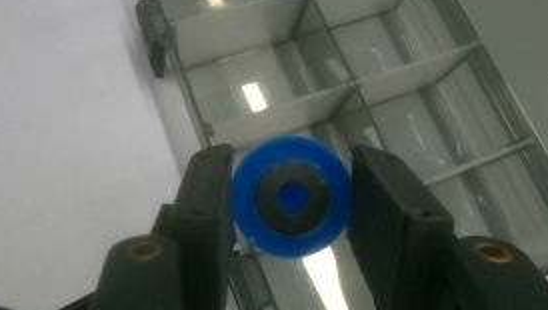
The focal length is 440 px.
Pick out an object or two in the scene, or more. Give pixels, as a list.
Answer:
- blue ring [291, 197]

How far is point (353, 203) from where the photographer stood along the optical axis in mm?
91

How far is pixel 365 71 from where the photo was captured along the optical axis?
23.1 centimetres

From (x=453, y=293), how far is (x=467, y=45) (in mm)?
167

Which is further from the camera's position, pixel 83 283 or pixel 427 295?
pixel 83 283

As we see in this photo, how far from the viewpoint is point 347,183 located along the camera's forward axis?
0.293 ft

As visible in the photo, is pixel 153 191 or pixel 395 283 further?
pixel 153 191

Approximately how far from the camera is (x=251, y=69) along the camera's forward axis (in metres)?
0.220

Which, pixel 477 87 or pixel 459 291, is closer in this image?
pixel 459 291

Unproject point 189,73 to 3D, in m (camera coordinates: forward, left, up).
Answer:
(0.214, 0.042, 0.041)

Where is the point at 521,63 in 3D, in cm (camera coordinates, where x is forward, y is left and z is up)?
(24.8, -13.7, 5.1)

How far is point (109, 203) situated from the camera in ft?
0.625

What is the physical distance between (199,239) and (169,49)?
0.128 m

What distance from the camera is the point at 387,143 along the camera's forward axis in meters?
0.221

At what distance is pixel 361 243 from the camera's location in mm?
86

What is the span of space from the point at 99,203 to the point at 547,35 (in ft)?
0.852

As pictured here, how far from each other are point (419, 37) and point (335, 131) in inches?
2.97

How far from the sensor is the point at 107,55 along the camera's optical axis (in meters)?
0.210
